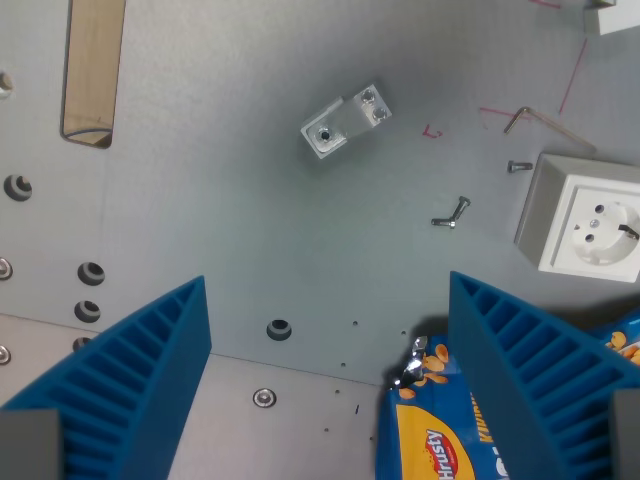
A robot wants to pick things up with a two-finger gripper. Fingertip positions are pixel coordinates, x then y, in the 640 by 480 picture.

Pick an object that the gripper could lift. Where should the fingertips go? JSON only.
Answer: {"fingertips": [[314, 72], [388, 152]]}

